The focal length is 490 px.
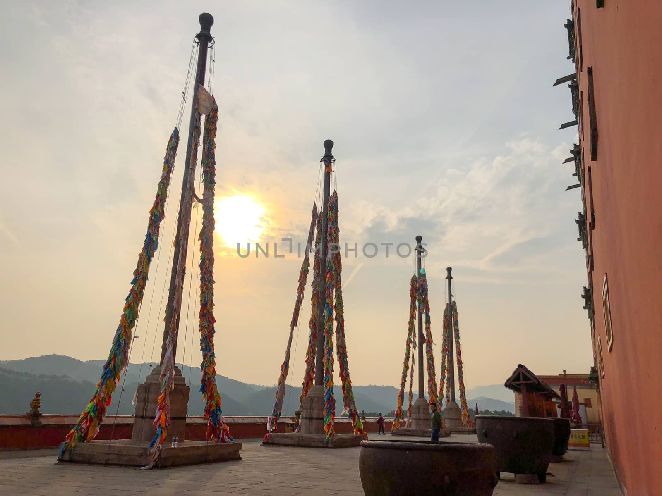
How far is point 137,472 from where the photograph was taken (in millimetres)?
9258

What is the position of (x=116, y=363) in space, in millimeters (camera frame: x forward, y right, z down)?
(11148, -4893, 2642)

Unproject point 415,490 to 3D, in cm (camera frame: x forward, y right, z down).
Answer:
(416, 71, 206)

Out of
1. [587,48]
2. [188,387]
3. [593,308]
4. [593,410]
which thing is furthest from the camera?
[593,410]

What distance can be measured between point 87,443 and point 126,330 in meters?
2.49

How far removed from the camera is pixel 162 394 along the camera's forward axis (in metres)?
10.7

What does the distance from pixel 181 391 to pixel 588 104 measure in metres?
10.0

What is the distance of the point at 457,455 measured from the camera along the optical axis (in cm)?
425

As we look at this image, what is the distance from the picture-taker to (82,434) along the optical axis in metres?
10.7

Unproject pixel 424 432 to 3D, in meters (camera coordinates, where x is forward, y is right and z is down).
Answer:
(24.58, 4.68, 9.27)

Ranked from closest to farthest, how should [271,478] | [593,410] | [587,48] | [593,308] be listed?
[587,48], [271,478], [593,308], [593,410]

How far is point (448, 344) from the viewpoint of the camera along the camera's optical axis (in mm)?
33469

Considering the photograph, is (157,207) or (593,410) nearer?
(157,207)

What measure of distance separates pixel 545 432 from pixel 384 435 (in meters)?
18.3

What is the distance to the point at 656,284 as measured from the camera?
2.73 meters

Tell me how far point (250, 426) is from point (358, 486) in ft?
44.2

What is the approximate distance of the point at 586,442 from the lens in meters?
18.3

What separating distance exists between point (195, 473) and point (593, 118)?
350 inches

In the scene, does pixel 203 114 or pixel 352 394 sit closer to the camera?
pixel 203 114

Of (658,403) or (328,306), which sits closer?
(658,403)

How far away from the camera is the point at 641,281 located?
10.8 feet

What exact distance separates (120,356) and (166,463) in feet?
8.98

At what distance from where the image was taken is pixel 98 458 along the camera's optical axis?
10.2 m
